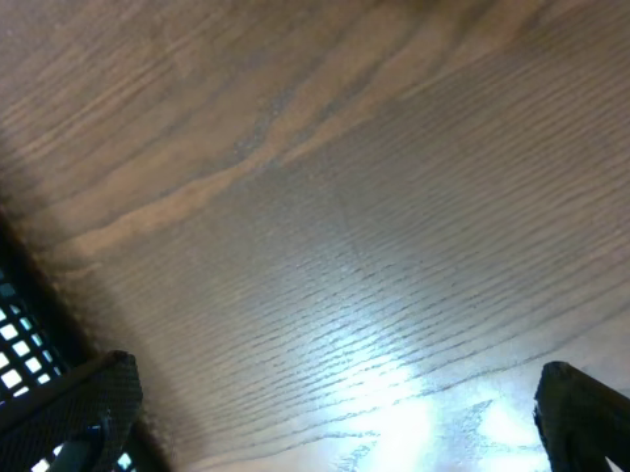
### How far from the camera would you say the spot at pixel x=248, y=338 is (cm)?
Somewhere near 27.5 centimetres.

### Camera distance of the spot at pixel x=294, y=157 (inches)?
9.6 inches.

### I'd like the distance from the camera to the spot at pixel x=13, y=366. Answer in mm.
Its depth is about 255 millimetres.

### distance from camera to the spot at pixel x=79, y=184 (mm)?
About 275 millimetres.

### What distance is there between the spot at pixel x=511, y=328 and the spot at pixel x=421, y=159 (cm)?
approx 11.0 centimetres

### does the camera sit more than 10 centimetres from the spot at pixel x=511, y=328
Yep

